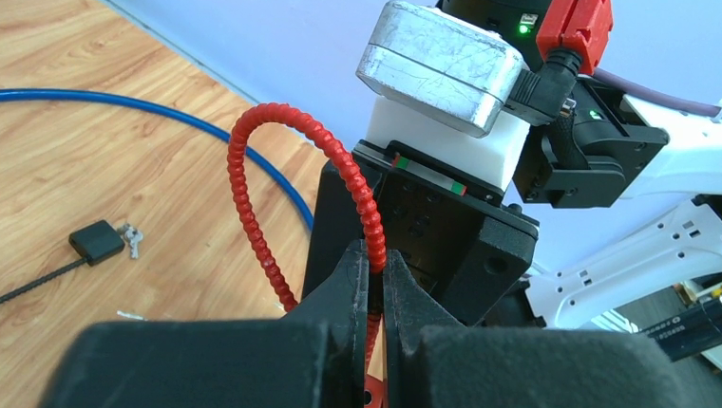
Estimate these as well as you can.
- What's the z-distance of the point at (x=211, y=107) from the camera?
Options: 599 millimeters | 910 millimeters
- 599 millimeters
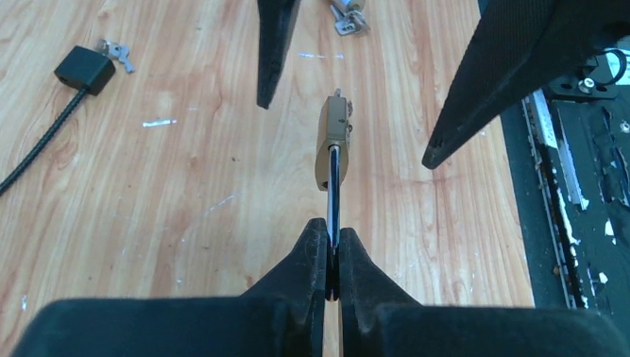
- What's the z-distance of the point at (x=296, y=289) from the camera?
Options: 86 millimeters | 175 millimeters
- 86 millimeters
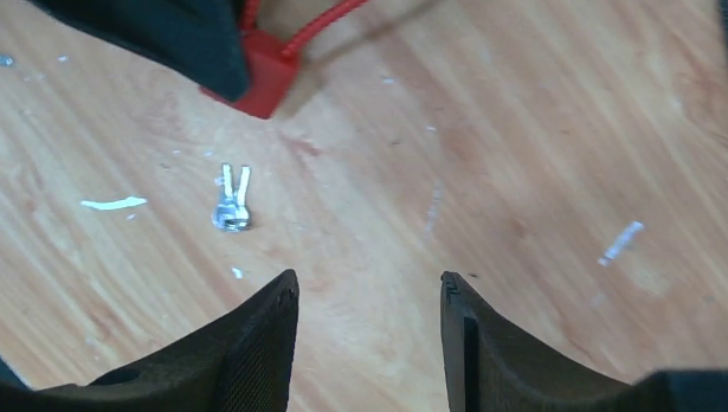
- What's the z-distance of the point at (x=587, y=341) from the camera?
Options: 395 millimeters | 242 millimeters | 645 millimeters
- 242 millimeters
